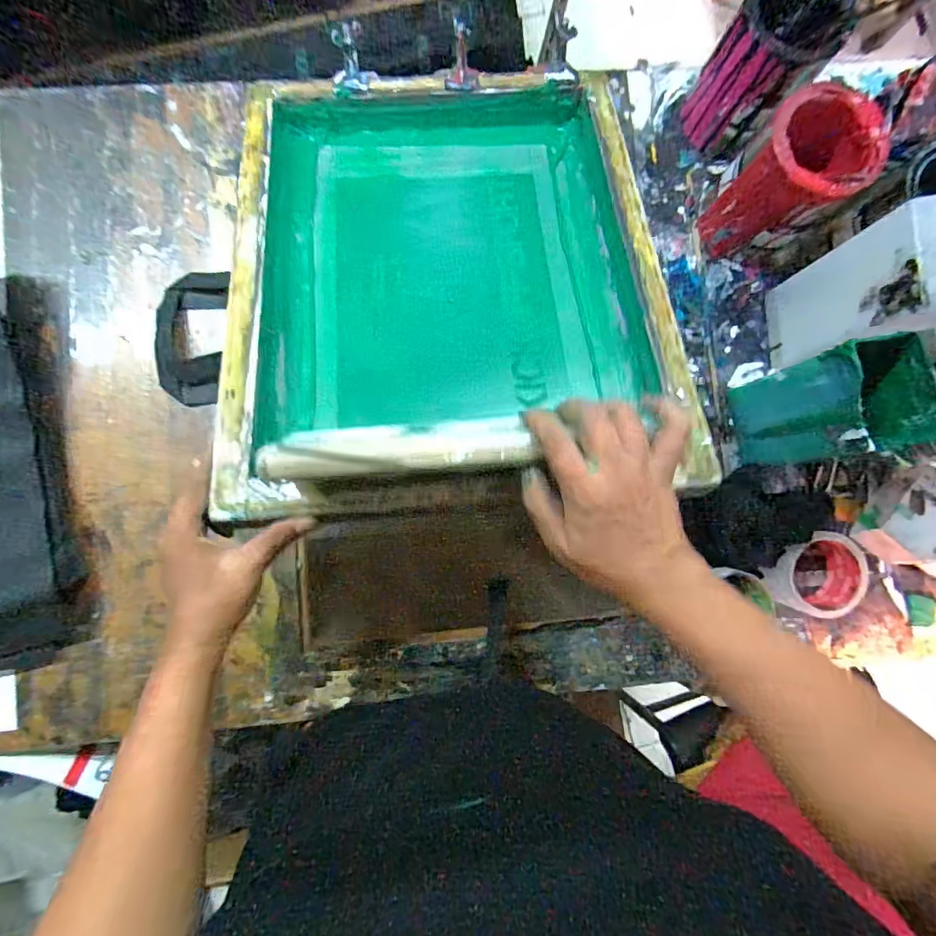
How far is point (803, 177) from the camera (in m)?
0.48
